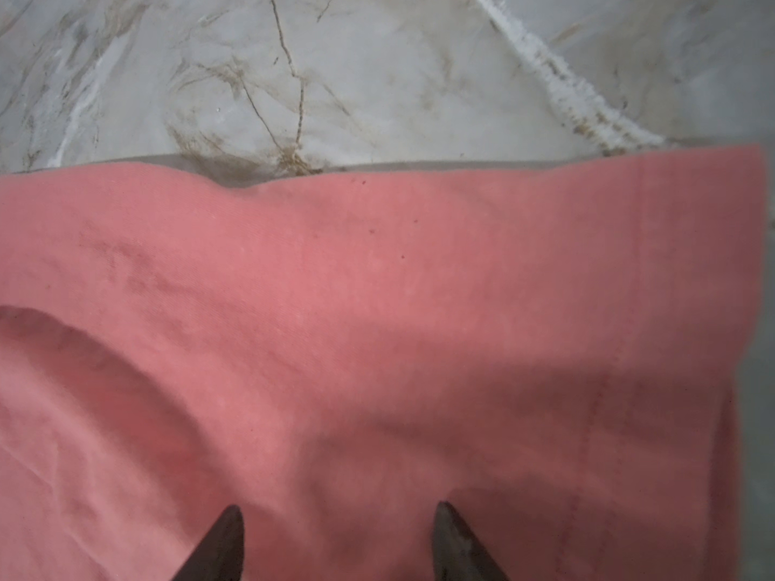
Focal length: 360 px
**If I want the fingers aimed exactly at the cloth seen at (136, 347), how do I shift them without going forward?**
left 3 inches; up 0 inches

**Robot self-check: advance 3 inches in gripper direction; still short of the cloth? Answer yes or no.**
no

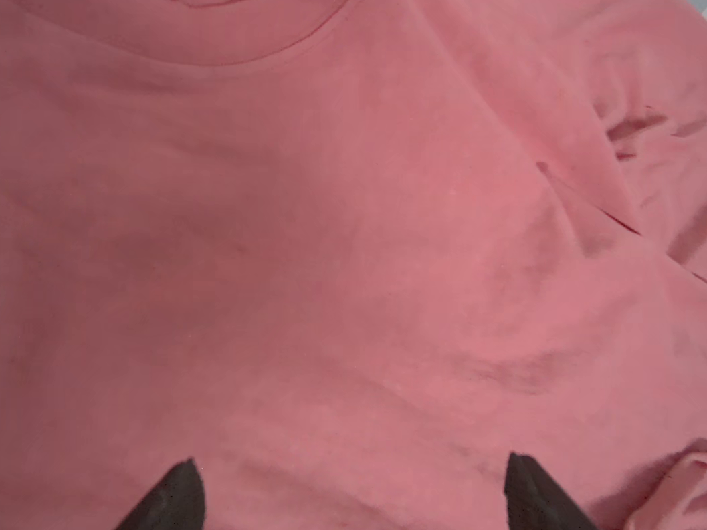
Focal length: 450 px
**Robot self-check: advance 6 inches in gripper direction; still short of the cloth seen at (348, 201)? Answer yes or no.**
no

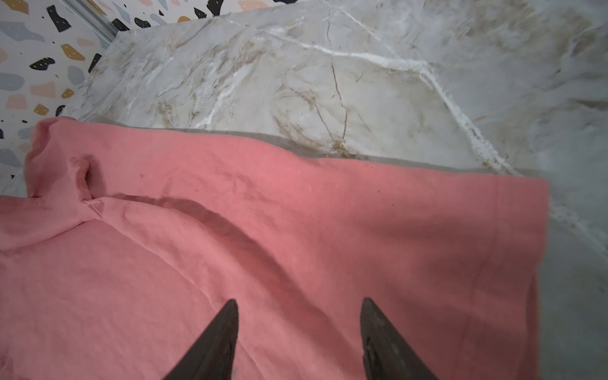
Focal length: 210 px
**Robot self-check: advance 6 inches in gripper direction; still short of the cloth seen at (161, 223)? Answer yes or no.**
no

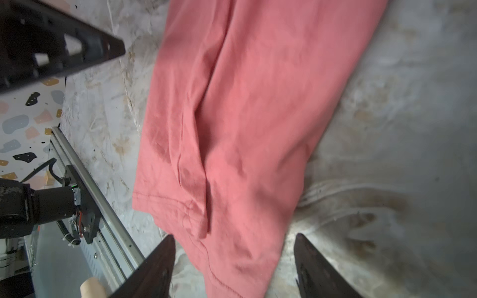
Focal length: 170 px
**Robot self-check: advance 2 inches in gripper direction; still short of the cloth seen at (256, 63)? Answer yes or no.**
yes

